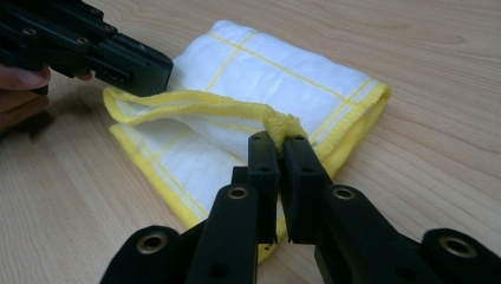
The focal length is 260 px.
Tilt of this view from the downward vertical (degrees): 39
